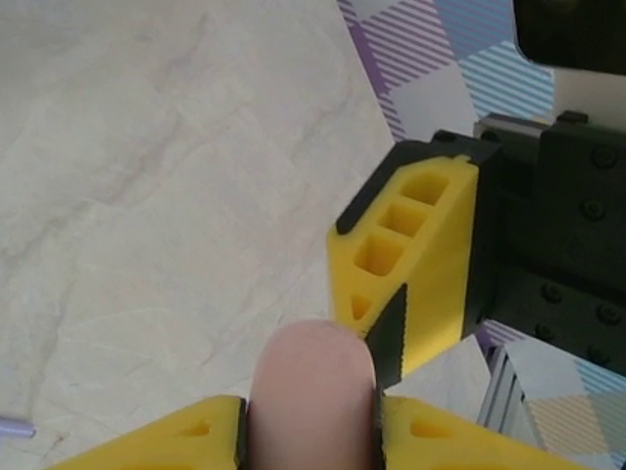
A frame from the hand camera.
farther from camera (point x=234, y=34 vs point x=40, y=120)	point x=234, y=34
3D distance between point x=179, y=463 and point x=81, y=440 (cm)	22.5
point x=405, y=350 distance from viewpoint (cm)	14.4
